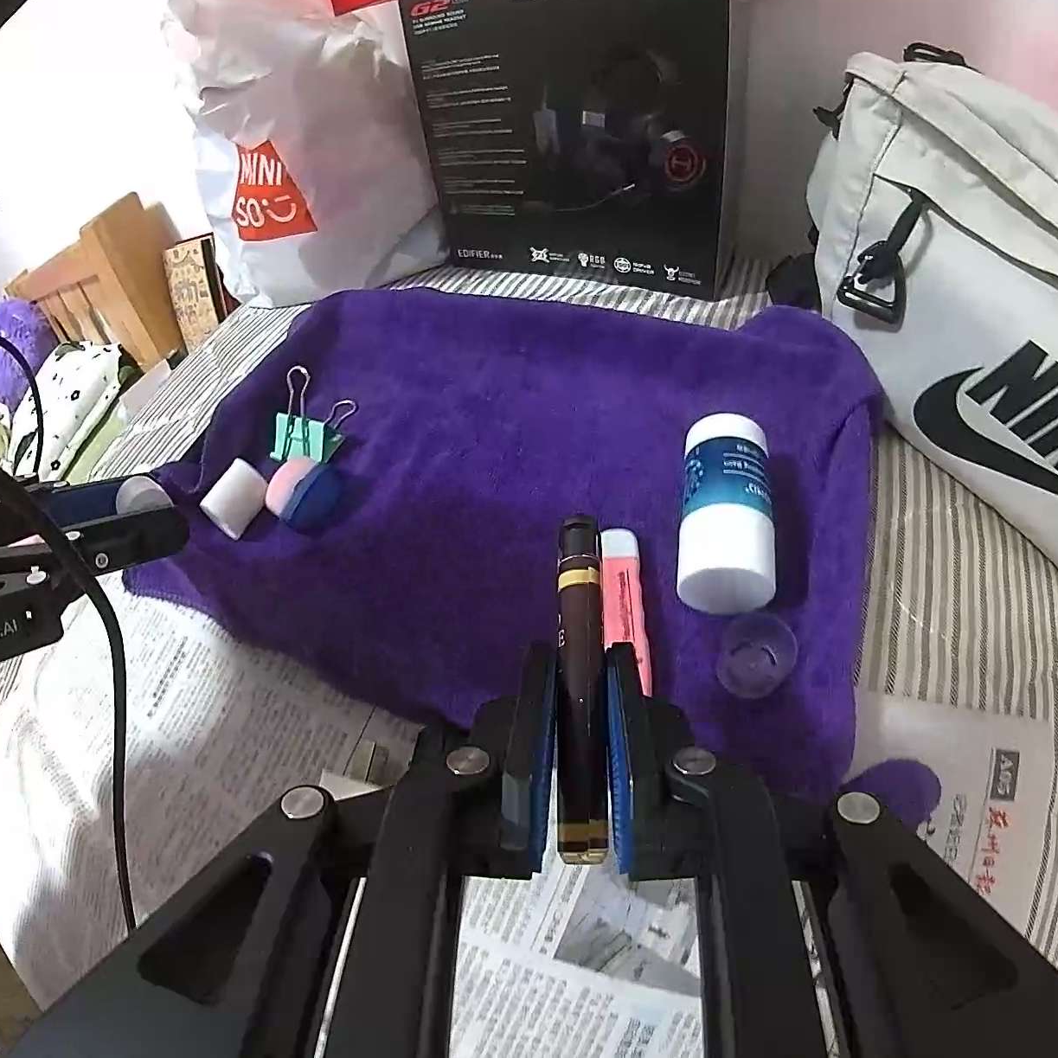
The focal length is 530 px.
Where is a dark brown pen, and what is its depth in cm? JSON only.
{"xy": [580, 626], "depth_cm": 11.5}
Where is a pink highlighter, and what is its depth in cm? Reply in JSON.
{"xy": [625, 600], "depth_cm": 19.1}
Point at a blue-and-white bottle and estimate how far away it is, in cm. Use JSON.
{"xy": [727, 514], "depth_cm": 18.1}
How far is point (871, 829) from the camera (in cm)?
5.9
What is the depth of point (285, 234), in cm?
30.2
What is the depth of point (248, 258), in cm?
32.9
